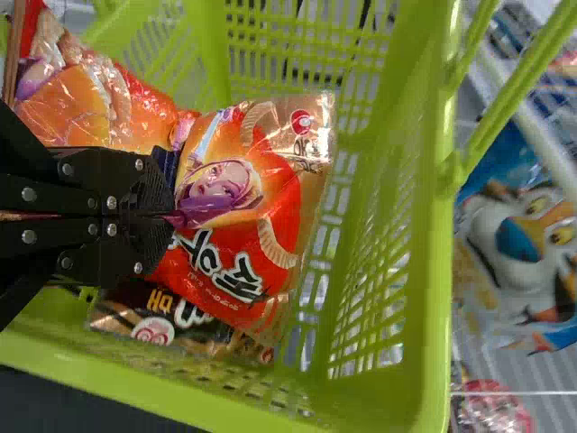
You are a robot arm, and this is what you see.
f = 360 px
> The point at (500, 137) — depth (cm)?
40.6
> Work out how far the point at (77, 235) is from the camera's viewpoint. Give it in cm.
11.3
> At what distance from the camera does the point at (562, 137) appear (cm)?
35.3
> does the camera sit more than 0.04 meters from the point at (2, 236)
yes
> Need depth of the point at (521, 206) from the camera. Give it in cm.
38.1
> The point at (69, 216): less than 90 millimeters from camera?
no
